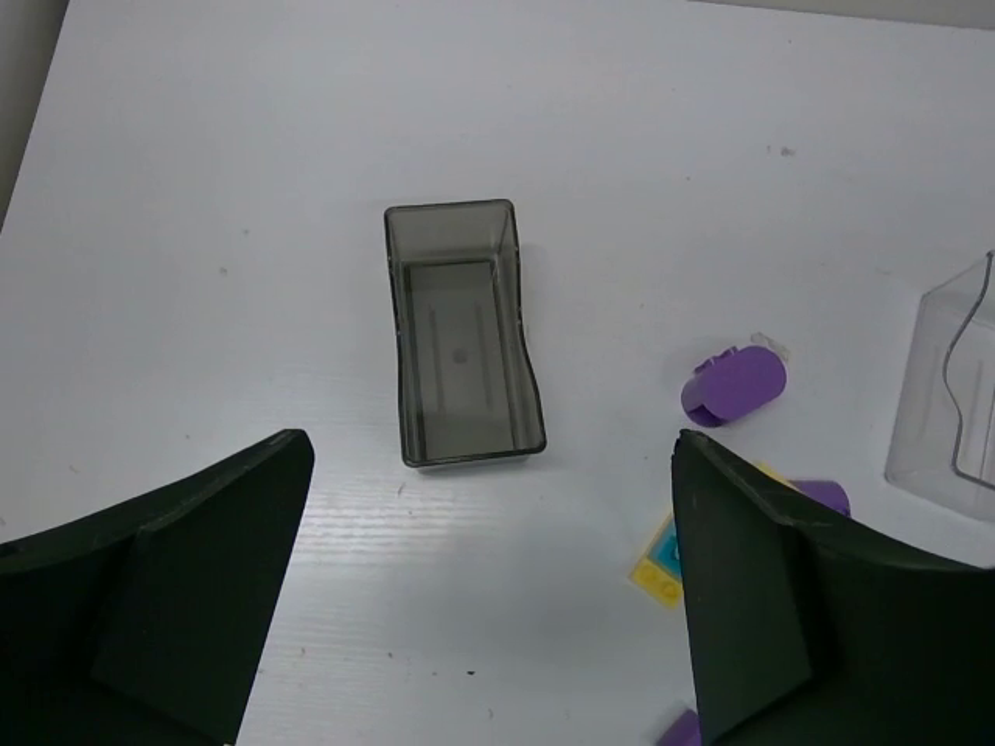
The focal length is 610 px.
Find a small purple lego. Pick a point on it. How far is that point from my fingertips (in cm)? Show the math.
Where the fingertips would meet: at (472, 447), depth: about 14.9 cm
Small purple lego: at (734, 381), depth: about 39.3 cm
Ahead = object depth - fingertip depth = 39.3 - 14.9 = 24.4 cm
Right of the fingertips: about 15.9 cm
Down from the fingertips: about -1.5 cm
Distance = sqrt(ahead^2 + right^2 + down^2) = sqrt(24.4^2 + 15.9^2 + (-1.5)^2) = 29.2 cm
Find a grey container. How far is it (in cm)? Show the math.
Position in the image: (468, 392)
Edge pixels: (456, 204), (474, 458)
Span in the image = sqrt((474 - 456)^2 + (458 - 204)^2) = 255 px
Real span: about 16.2 cm
Depth = focal length * real span / span in the image = 610 * 16.2 / 255 = 38.8 cm
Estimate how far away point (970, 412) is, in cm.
43.4
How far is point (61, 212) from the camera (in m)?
0.423
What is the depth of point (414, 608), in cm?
37.1
